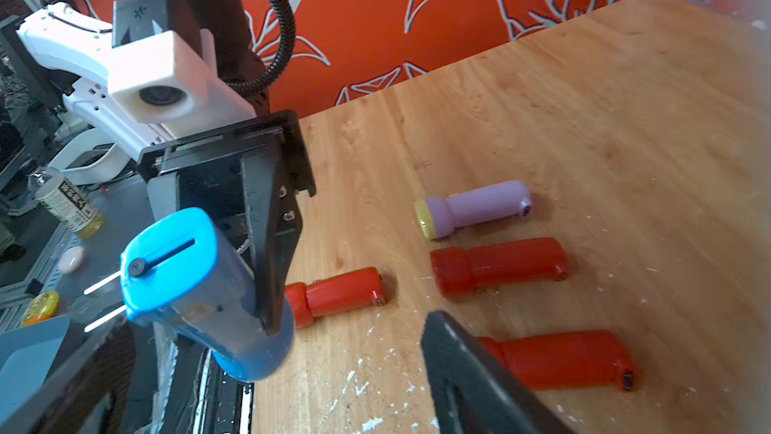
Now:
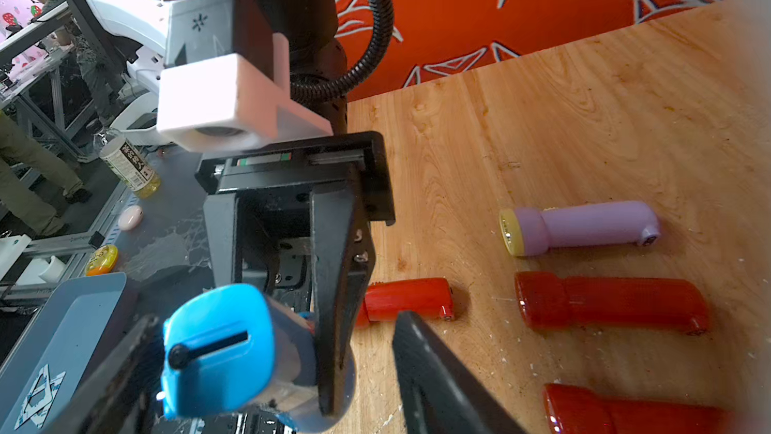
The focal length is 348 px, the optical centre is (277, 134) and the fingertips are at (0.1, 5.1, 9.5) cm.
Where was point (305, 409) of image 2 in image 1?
[253, 342]
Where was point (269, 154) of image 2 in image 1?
[204, 139]
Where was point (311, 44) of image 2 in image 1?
[231, 60]
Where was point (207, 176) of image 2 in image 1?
[149, 167]
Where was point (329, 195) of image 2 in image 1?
[255, 158]
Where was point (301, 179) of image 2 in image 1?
[232, 150]
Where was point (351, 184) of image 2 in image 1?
[273, 147]
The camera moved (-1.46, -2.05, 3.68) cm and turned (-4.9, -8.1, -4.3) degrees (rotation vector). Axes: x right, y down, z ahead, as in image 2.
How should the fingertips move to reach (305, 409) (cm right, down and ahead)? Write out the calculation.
Match in image 1: (253, 342)
Lens distortion: small
Corrected for the turn = (253, 342) rotated by (4.9, 8.1, 4.3) degrees = (289, 303)
Shift in y = 303 - 409 = -106 px
Pixels from centre = 303 - 134 = 169 px
Depth = (focal length × move down - pixels from centre × move ahead) / shift = (348 × (-2.05) - 169 × 3.68) / (-106) = (-713.4 - 621.92) / (-106) = -1335.32 / (-106) = 12.6 cm
Right of the camera ≈ 1.0 cm
Down from the camera ≈ 9.3 cm
Offset = (right, down, depth) - fingertips = (1.0, 9.3, 12.6) - (0.1, 5.1, 9.5) = (0.9, 4.2, 3.1) cm
Between the fingers? no
